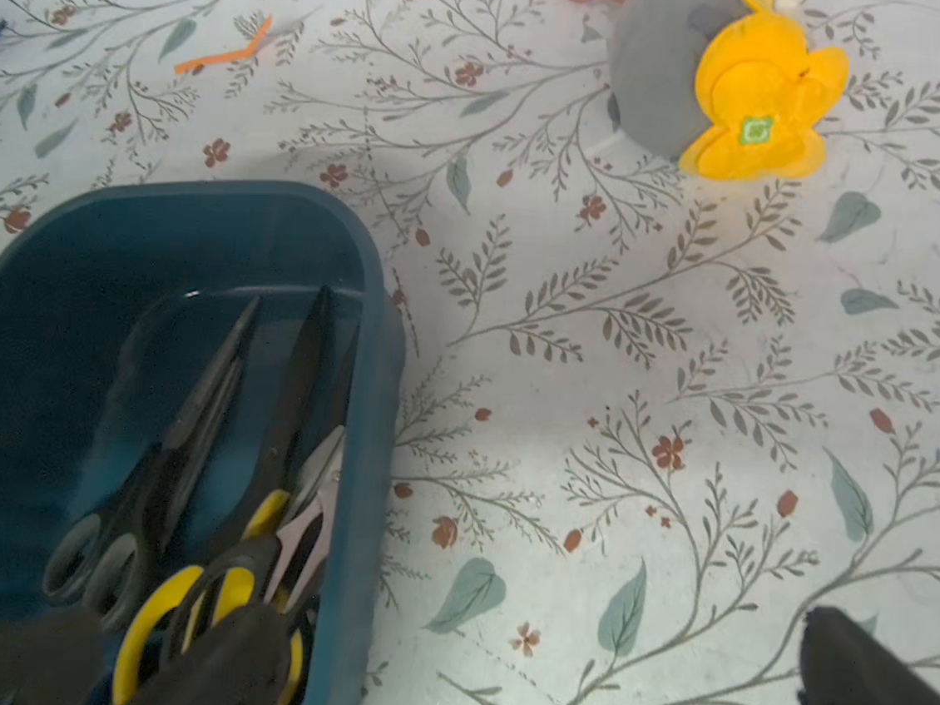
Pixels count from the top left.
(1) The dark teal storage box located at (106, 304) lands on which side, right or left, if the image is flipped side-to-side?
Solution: right
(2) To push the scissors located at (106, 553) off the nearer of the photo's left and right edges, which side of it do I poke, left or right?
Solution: right
